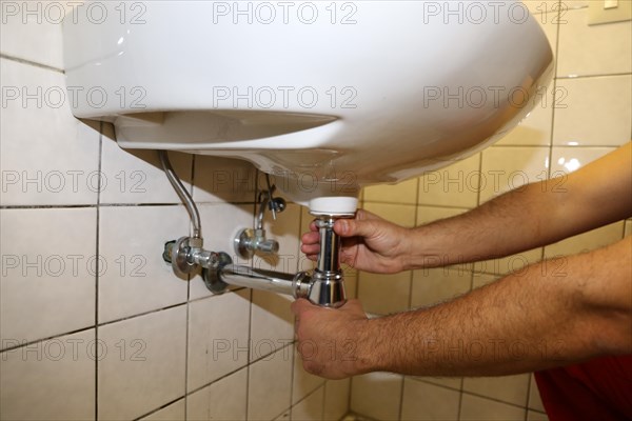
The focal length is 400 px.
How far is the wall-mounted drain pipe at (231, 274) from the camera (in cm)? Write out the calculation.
Endpoints: (159, 152), (344, 301)
Real span ≈ 36.2 cm
Span in the image = √((344 - 159)² + (301 - 152)²) = 238 px
Depth = focal length · real span / span in the image = 400 · 36.2 / 238 = 60.8 cm
